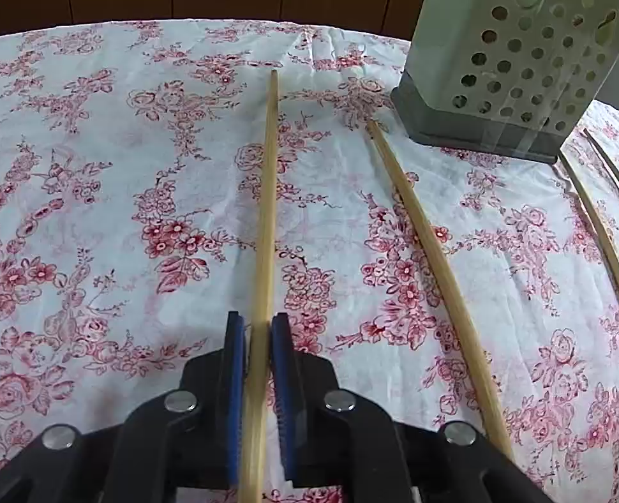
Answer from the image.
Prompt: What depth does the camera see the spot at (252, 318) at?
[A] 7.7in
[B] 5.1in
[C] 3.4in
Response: [B]

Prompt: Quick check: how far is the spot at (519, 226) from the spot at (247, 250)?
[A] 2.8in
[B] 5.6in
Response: [B]

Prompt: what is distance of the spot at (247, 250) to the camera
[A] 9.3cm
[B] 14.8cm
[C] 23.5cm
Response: [B]

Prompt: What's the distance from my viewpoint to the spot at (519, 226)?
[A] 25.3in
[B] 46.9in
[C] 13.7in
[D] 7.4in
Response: [D]

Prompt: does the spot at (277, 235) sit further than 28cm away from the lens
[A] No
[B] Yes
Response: [A]

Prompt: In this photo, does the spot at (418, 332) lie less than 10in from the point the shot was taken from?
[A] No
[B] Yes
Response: [B]

